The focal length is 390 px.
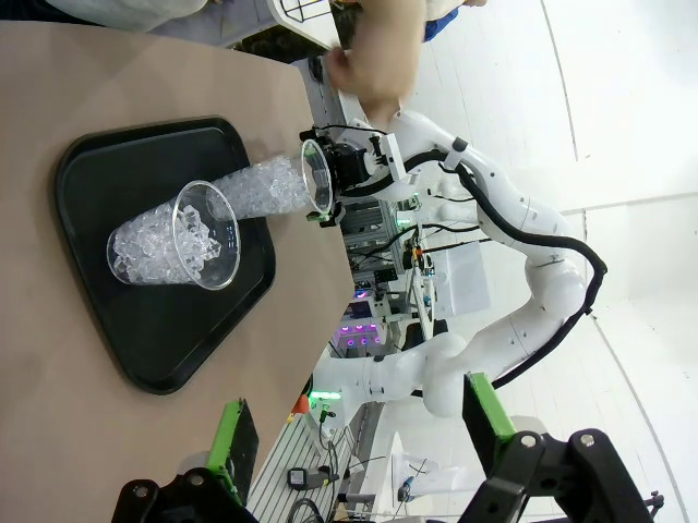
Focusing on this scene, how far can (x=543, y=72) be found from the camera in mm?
3123

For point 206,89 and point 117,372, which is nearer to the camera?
point 117,372

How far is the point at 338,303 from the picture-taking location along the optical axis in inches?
36.72

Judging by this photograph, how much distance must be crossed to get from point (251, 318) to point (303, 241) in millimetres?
263

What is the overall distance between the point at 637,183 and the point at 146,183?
4370 millimetres

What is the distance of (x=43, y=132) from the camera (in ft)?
0.795

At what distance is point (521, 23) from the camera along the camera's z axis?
2.954 m

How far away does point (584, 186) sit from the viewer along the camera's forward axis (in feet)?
11.474

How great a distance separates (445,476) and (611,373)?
267.5 cm

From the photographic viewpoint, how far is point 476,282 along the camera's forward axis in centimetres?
261.4

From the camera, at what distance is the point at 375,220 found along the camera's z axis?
2789 millimetres

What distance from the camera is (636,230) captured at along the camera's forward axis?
3477 millimetres

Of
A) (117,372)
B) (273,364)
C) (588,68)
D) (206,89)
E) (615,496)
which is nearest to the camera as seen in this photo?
(615,496)

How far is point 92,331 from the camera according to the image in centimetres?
29.2

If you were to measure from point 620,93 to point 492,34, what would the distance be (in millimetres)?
1399

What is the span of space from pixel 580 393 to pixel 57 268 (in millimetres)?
3714

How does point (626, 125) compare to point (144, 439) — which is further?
point (626, 125)

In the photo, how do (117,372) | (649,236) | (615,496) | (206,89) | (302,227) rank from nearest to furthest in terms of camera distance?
(615,496), (117,372), (206,89), (302,227), (649,236)

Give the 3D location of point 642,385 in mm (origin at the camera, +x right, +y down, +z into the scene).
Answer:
(2453, 880, 2673)

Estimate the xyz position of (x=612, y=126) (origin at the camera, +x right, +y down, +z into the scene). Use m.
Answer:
(2.541, -1.555, 3.126)

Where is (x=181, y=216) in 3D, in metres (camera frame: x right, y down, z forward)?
(-0.156, -0.059, 0.323)

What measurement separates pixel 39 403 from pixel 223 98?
1.584ft

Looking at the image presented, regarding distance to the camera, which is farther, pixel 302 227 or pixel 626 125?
pixel 626 125
